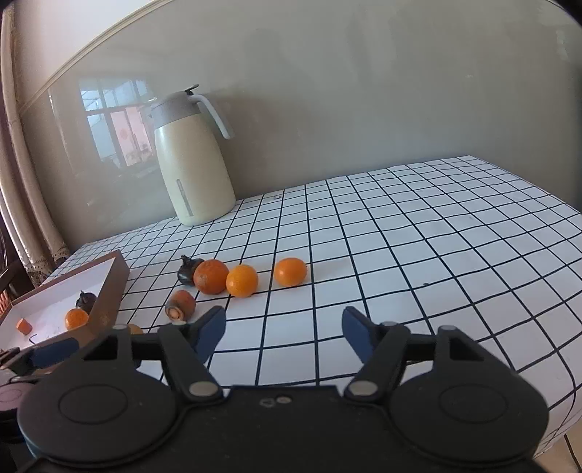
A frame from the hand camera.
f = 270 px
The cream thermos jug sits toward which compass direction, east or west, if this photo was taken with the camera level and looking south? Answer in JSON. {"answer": "east"}
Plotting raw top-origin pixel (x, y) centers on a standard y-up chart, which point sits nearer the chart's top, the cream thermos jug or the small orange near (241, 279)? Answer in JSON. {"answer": "the small orange"}
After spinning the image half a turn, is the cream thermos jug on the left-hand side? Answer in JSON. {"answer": "no"}
